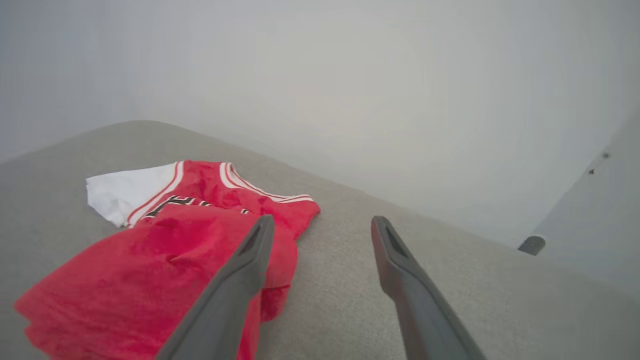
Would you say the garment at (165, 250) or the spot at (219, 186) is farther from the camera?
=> the spot at (219, 186)
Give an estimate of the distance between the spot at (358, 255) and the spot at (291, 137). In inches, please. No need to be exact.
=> roughly 18 in
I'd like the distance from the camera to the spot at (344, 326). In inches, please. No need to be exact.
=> roughly 9 in
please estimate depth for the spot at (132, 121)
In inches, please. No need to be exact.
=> roughly 23 in
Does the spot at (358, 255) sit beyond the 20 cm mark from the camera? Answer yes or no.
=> yes
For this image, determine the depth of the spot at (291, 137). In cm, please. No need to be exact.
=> roughly 66 cm
